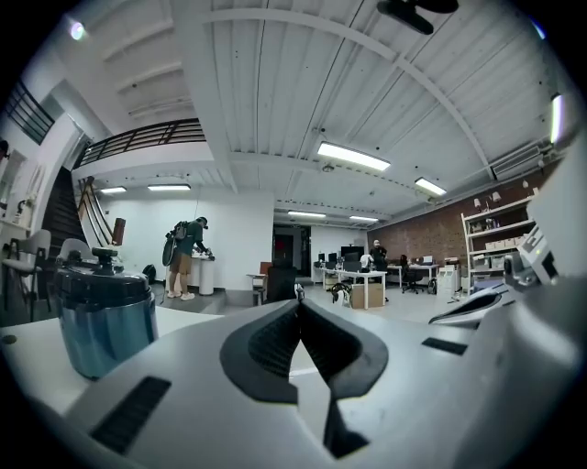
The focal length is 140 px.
* **viewer distance to the spot at column 279, row 199:** 4.20 m
* **the spot at column 298, row 229 camera distance:** 5.39 m
* **the spot at column 329, row 212 vs the spot at column 297, row 146 depth delta:** 2.56 m
* **nearer the camera, the spot at column 401, row 304 or the spot at column 345, row 117:** the spot at column 345, row 117
* **distance from camera to the spot at column 230, row 174:** 2.45 m
